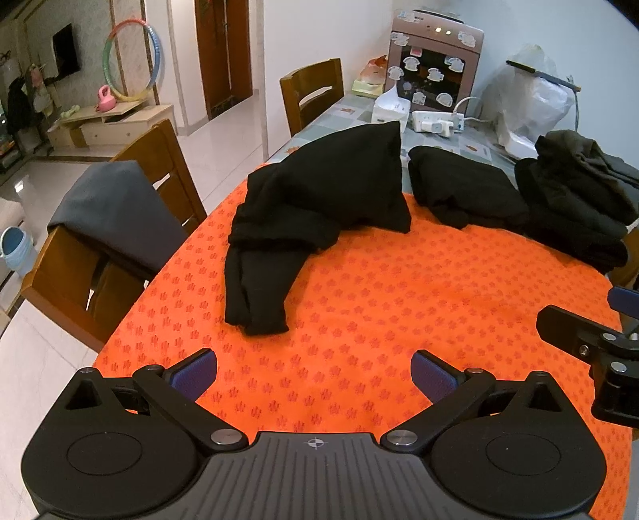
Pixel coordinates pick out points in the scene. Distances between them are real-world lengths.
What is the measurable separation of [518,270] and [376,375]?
1.031ft

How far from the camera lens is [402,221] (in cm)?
44.3

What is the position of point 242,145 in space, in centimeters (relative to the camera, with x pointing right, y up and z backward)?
(-59.7, 108.1, -221.0)

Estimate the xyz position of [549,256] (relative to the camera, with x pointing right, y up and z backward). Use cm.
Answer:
(44.3, 4.3, -43.7)

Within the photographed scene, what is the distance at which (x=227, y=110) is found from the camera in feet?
9.29

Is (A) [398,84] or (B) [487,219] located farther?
(A) [398,84]

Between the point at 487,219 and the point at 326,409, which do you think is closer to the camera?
the point at 326,409

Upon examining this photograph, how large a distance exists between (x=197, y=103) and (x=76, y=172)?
1.51 meters

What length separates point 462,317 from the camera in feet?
1.16

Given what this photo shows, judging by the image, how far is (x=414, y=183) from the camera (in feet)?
1.70

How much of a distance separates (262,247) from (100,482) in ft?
1.17

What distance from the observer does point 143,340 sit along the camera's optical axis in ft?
1.03

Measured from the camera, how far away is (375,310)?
35.8 cm

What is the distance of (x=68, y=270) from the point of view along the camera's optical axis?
0.948 feet

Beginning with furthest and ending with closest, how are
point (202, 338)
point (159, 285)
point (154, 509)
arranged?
point (159, 285) > point (202, 338) > point (154, 509)

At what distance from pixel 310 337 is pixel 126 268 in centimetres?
32.4

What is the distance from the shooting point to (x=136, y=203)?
14.95 inches

